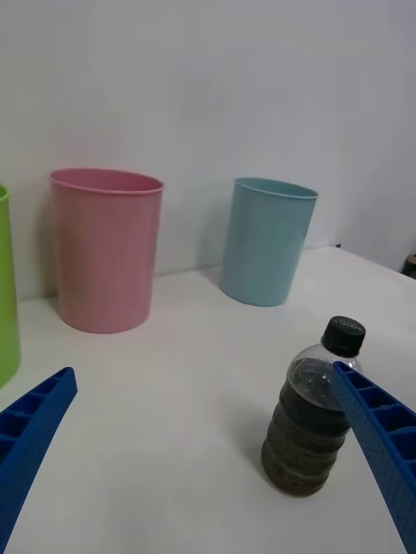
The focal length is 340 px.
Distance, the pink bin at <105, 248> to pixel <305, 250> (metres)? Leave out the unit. 0.714
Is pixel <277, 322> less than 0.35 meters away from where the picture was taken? no
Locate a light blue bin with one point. <264, 239>
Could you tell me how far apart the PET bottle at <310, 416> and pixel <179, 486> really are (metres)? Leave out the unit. 0.145
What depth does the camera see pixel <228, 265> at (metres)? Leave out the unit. 0.682
